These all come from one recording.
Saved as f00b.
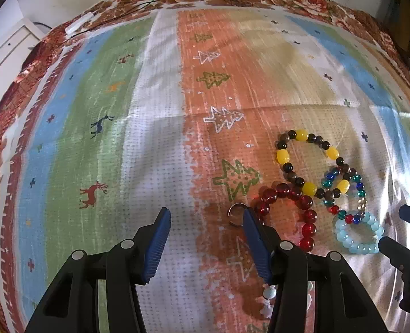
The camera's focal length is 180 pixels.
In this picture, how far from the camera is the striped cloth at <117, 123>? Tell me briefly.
From where the picture was taken, the striped cloth at <117, 123> is about 0.179 m away.
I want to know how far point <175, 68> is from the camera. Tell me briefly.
The distance from the camera to point <175, 68> is 0.220 m.
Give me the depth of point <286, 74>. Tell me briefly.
The camera sees point <286, 74> at a depth of 0.205 m.
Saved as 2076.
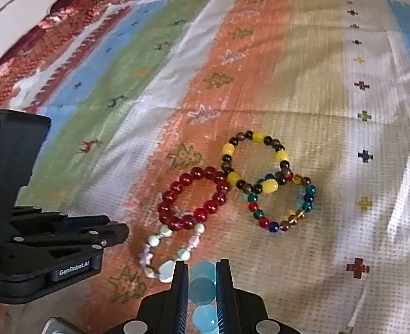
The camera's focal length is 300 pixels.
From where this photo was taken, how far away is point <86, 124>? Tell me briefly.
The depth of point <86, 124> is 0.414 m.
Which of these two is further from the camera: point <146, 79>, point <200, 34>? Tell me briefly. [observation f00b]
Looking at point <146, 79> and point <200, 34>, the one further back is point <200, 34>.
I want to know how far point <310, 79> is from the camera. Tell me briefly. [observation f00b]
The distance from the camera to point <310, 79> is 0.200 m.
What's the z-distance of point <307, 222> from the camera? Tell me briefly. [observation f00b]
Measured from the camera, point <307, 222> is 0.126 m away.
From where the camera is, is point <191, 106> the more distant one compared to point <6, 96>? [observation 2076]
no
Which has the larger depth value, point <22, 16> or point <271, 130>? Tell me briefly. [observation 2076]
Of point <22, 16> and point <271, 130>, the one farther from the camera is point <22, 16>.
